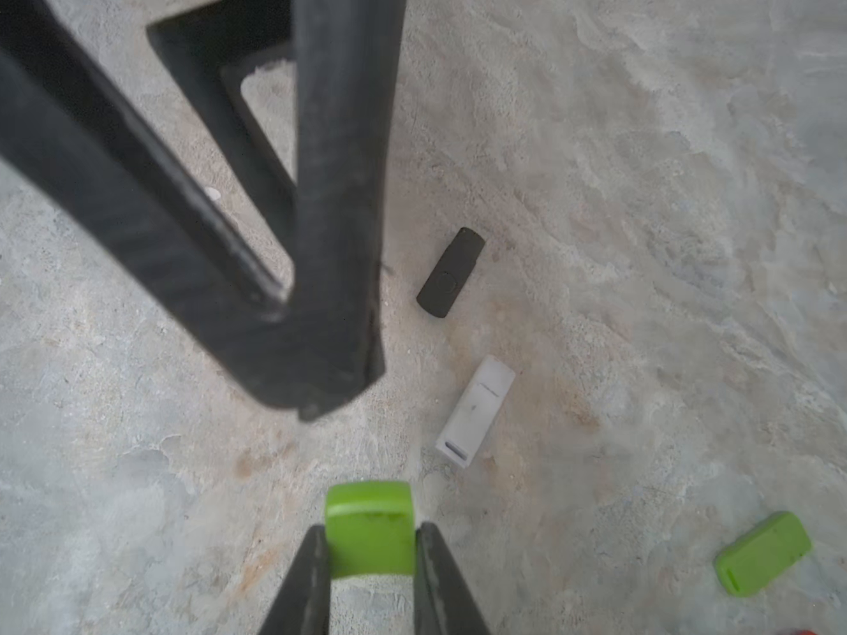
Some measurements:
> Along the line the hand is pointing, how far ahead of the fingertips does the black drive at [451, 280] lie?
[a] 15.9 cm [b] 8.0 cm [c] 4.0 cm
[a] 15.9 cm
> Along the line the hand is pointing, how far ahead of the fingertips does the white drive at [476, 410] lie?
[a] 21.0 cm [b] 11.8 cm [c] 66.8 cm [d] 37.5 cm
[b] 11.8 cm
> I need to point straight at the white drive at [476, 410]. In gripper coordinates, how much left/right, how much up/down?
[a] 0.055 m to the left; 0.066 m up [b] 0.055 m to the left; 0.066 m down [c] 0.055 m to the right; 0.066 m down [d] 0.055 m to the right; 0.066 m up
[c] 0.055 m to the right; 0.066 m down
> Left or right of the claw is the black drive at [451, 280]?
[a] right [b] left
[a] right
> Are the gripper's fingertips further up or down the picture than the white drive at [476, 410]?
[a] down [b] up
[a] down
